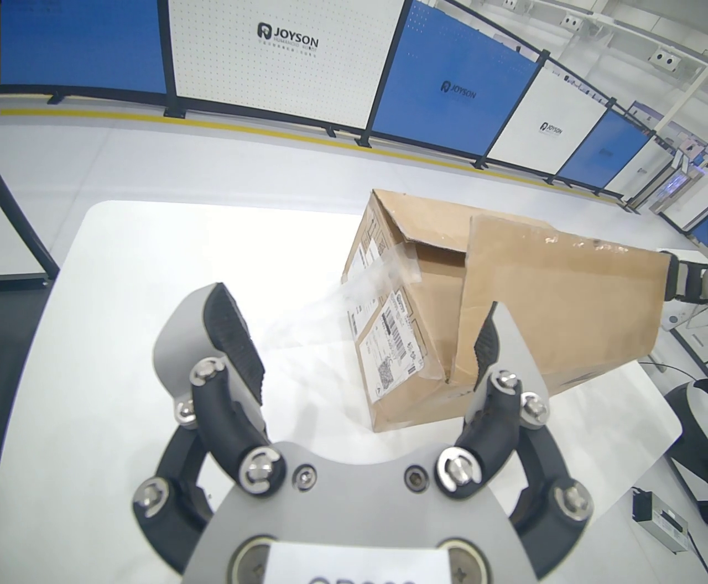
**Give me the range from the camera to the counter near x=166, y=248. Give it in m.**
Roughly 0.374 m

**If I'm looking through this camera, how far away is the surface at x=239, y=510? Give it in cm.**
Roughly 5.4 cm

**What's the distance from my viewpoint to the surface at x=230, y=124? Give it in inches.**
Roughly 77.4 in

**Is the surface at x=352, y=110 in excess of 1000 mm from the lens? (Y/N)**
Y

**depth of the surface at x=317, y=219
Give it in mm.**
Roughly 512 mm

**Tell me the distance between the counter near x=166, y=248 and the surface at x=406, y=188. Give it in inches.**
Roughly 80.8 in

